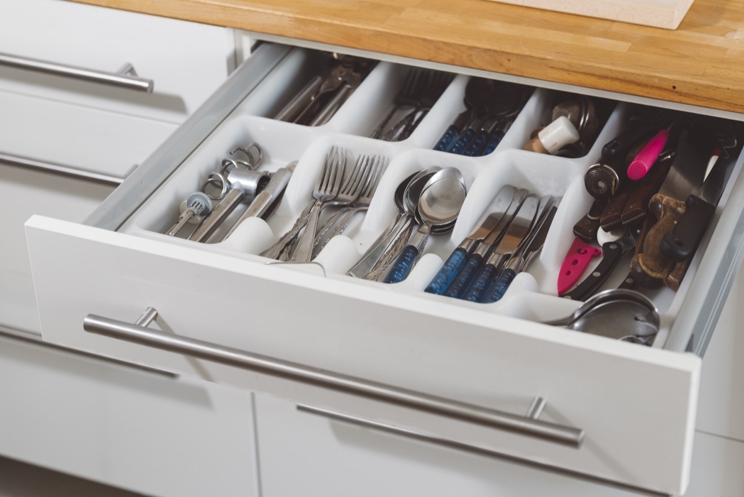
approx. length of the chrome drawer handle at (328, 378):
0.39 metres
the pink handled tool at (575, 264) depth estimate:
1.20 metres
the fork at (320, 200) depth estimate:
1.29 metres
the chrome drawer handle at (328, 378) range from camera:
1.04 metres
